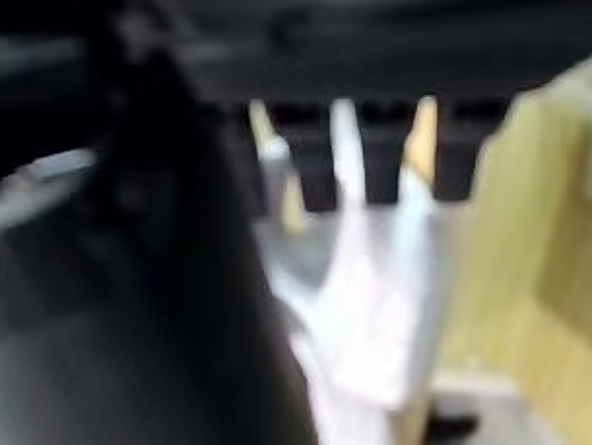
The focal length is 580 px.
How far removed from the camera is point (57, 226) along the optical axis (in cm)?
5.7

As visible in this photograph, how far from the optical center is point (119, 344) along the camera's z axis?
6.5 centimetres

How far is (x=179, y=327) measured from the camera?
0.220ft

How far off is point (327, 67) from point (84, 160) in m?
0.027

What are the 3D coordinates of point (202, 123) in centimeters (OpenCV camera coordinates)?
(-1.0, -1.1, 6.7)

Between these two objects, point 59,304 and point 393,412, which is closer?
point 59,304

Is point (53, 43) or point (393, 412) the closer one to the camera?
point (53, 43)

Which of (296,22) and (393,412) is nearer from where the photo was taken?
(296,22)

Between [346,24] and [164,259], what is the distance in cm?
3.0

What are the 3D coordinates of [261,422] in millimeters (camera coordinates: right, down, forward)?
(-4, 26, 78)

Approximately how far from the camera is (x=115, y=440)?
70 millimetres

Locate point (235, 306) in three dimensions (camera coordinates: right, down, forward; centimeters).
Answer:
(-0.7, 1.0, 7.1)

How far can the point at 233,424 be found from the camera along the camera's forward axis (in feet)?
0.246

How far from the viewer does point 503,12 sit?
0.056 meters

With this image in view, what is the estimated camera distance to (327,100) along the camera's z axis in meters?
0.073

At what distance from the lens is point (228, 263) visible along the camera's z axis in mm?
69

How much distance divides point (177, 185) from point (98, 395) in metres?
0.024

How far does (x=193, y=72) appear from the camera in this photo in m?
0.068

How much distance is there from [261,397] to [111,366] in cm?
2.0

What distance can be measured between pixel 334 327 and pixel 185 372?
154 mm
